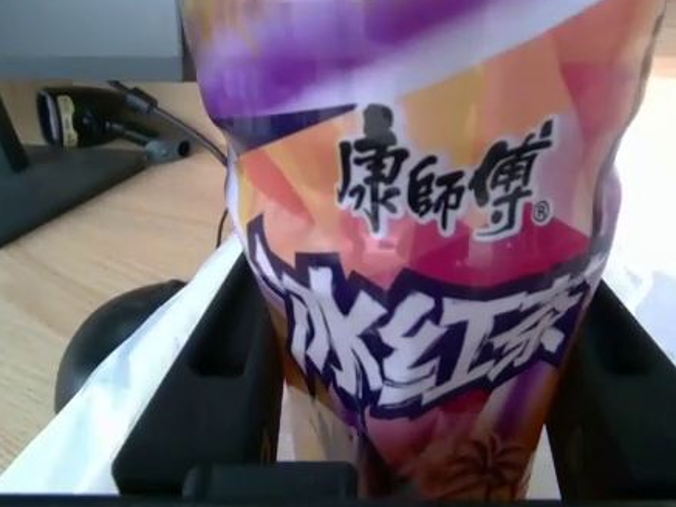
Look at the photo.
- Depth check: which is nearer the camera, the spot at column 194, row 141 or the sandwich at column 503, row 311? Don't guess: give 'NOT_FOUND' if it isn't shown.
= NOT_FOUND
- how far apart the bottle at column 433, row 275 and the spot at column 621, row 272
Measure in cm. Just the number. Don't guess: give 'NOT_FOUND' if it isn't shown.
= 19.9
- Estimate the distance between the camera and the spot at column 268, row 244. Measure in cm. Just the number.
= 7.2
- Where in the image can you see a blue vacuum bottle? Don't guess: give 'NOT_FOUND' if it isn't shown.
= NOT_FOUND
